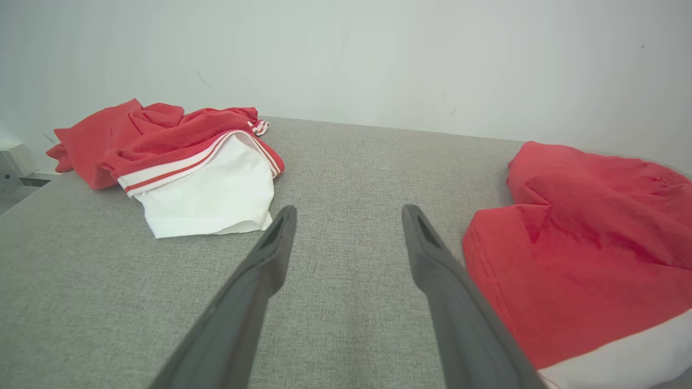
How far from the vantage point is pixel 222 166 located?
0.244 meters

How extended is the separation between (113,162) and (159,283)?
0.118 m

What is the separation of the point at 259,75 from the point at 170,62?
20.1cm

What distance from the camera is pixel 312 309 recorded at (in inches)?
7.09

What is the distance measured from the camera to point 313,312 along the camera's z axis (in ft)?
0.586

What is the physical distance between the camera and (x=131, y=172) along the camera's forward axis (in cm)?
21.8

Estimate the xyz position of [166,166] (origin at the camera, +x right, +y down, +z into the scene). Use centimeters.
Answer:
(-16.7, -3.6, 23.5)

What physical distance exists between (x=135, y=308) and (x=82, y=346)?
0.111 ft

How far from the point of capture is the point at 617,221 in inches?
8.18

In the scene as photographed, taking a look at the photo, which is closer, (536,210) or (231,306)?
(231,306)

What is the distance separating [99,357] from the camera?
0.485ft

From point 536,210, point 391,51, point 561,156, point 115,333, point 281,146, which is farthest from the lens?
point 391,51

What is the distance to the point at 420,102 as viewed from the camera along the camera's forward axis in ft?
2.006

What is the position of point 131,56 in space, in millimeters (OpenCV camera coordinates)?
(-484, -335, 556)

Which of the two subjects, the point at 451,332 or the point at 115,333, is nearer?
the point at 451,332

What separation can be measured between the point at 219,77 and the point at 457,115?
1.849 ft

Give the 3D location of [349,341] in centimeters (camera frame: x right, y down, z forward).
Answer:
(0.1, 8.8, 16.8)

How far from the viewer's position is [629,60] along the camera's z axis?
550 millimetres

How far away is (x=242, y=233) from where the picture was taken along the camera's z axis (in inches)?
8.74

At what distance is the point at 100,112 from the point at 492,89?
72.6 cm

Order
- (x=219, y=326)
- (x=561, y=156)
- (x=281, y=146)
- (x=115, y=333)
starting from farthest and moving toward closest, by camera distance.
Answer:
(x=281, y=146) → (x=561, y=156) → (x=115, y=333) → (x=219, y=326)

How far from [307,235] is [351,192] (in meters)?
0.074

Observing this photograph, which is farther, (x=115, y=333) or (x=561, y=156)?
(x=561, y=156)
